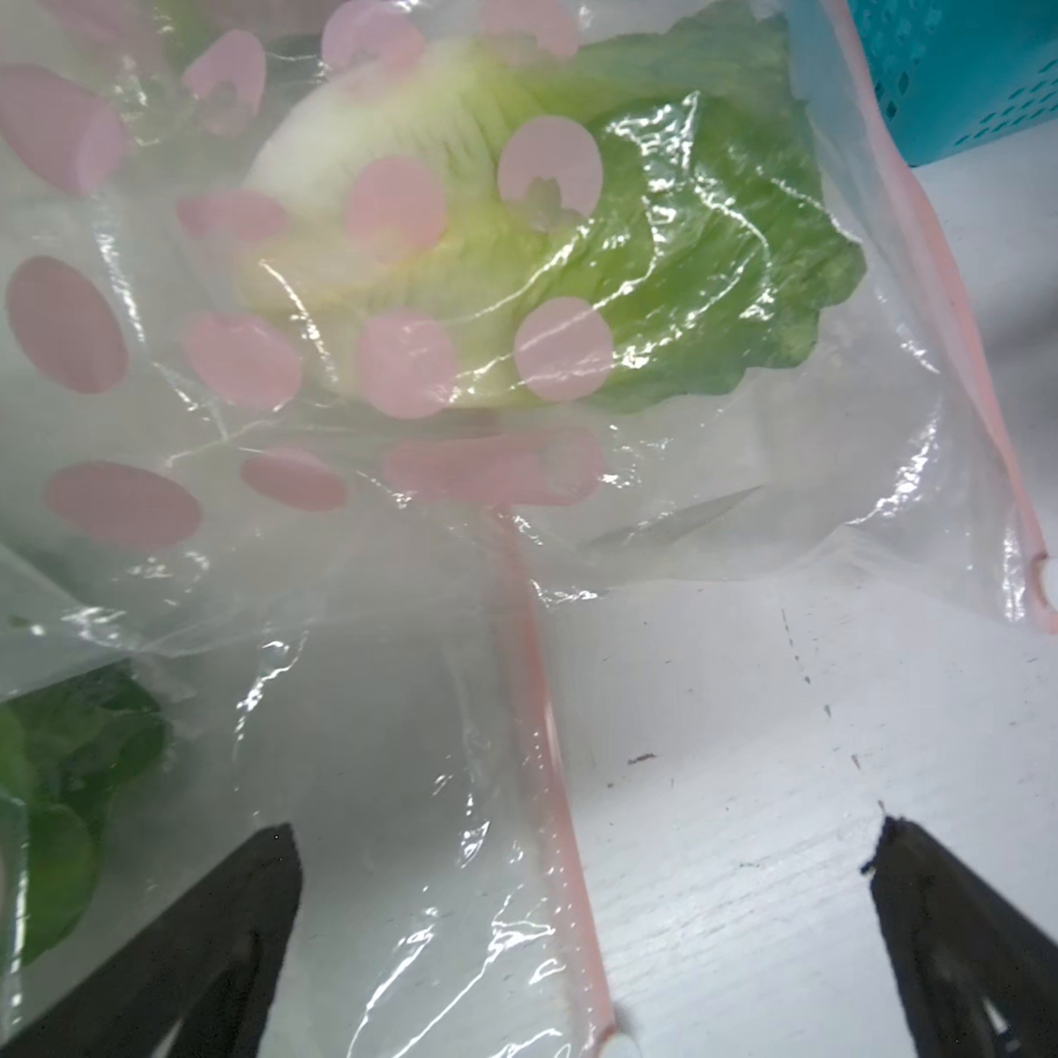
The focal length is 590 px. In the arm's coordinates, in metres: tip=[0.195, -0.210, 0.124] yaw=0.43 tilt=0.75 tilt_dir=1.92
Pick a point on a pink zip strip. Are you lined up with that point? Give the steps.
Pink zip strip: at (559, 825)
Where the gripper would land if lowered vertically: (563, 775)
Gap right in the picture ≈ -0.001 m
Gap up in the picture ≈ -0.015 m
Picture right, in the arm's axes = (cos(yaw), sin(yaw)) = (cos(0.43), sin(0.43)) = (0.909, 0.417)
Picture up, in the arm's axes = (-sin(yaw), cos(yaw)) = (-0.417, 0.909)
Move = gap right * picture right + gap up * picture up = -0.001 * (0.909, 0.417) + (-0.015) * (-0.417, 0.909) = (0.005, -0.014) m
Goal = tip + move = (0.195, -0.210) + (0.005, -0.014) = (0.200, -0.224) m
Distance to move = sqrt(0.005^2 + (-0.014)^2) = 0.015 m
Lined up (within 0.02 m)? 0.015 < 0.02, so yes
